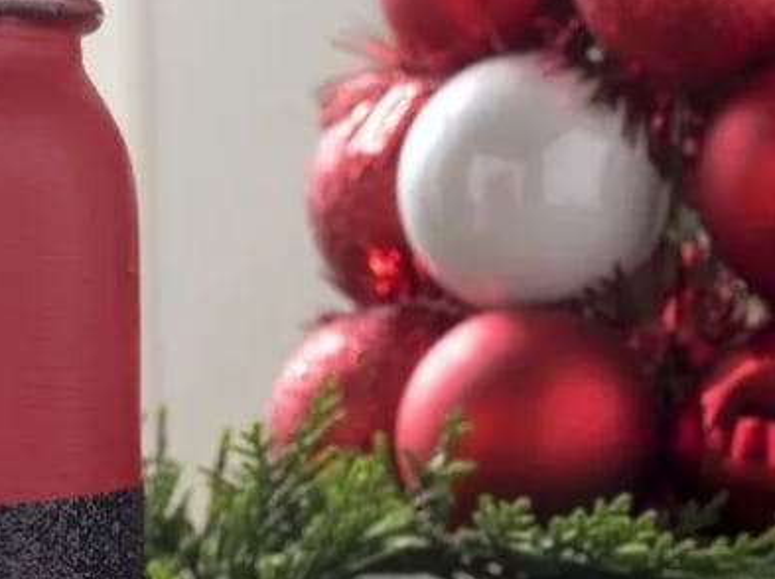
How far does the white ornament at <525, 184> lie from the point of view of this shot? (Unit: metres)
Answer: I'd estimate 0.62 metres.
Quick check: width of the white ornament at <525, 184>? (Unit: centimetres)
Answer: I'd say 4 centimetres.
